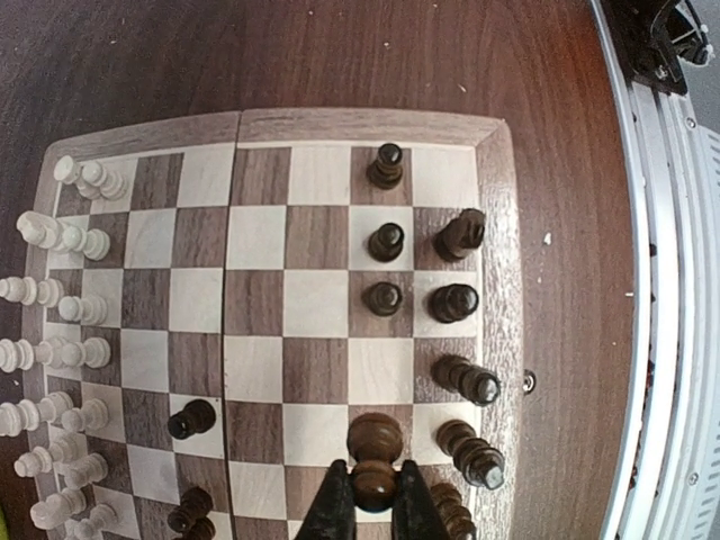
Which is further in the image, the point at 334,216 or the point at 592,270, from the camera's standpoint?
the point at 592,270

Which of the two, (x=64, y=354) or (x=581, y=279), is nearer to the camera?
(x=64, y=354)

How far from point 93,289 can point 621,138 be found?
13.50 inches

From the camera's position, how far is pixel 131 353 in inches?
6.41

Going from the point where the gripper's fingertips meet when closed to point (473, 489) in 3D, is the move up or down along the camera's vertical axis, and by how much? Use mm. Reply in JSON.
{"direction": "down", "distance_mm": 50}

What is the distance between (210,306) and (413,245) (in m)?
0.10

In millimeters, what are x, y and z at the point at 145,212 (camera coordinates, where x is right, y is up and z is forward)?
(-116, 35, 171)

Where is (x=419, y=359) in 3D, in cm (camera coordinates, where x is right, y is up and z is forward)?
(2.2, -3.6, 16.8)

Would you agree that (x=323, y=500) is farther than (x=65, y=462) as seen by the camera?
No

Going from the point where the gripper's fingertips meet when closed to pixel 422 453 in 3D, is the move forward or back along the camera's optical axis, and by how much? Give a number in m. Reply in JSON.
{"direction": "forward", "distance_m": 0.070}

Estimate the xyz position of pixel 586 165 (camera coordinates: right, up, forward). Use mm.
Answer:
(139, 73, 209)

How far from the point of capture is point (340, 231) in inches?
6.81

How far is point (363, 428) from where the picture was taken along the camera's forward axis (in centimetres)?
9.7

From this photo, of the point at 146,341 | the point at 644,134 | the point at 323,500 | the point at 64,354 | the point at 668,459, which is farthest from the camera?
the point at 644,134

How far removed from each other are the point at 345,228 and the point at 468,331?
7.4cm

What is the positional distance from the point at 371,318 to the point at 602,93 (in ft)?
0.76

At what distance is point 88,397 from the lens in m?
0.16

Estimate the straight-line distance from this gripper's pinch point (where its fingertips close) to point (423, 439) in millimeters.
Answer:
78

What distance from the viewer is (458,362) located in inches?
6.22

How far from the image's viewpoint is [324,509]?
68 millimetres

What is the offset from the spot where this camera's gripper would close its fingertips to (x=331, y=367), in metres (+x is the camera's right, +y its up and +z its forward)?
(-0.019, 0.014, 0.073)

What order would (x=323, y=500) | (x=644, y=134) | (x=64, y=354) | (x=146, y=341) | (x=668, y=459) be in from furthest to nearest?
(x=644, y=134) → (x=668, y=459) → (x=146, y=341) → (x=64, y=354) → (x=323, y=500)

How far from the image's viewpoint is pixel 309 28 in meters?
0.21

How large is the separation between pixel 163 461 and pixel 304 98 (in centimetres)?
21.6

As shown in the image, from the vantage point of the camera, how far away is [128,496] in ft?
0.51

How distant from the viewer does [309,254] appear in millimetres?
171

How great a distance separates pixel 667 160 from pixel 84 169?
37.0 centimetres
